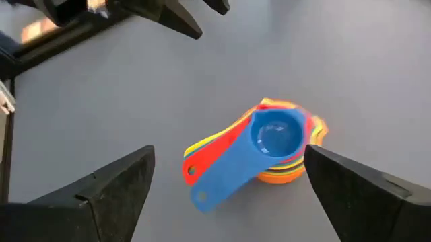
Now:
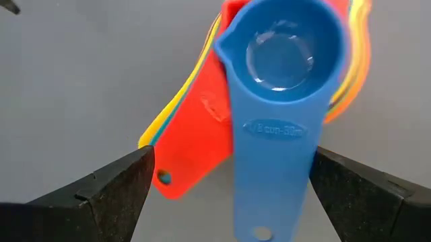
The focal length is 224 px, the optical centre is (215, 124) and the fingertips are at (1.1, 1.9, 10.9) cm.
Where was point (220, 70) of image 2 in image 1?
[246, 124]
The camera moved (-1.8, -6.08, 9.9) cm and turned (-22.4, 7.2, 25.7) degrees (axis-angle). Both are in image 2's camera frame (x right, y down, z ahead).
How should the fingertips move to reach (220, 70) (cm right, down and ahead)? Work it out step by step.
Same point in image 1: (246, 124)
Lens distortion: small
Without the rotation = (246, 124) rotated by (22.4, -7.2, -25.7) degrees = (196, 27)
Disparity in y = 27 - 70 = -43 px
Pixels from centre = 27 - 124 = -97 px
Depth = (focal length * move down - pixels from centre * move ahead) / disparity = (224 * (-6.08) - (-97) * 9.9) / (-43) = (-1361.92 - (-960.3)) / (-43) = -401.62 / (-43) = 9.3 cm
Right of the camera = (x - centre x) * depth / focal length = (220 - 215) * 9.3 / 224 = 0.2 cm
Down from the camera = (y - centre y) * depth / focal length = (70 - 124) * 9.3 / 224 = -2.2 cm
From the fingertips = (right, down, depth) - fingertips = (0.2, -2.2, 9.3) - (1.1, 1.9, 10.9) = (-0.9, -4.1, -1.6) cm
Is that point where the fingertips would close? no
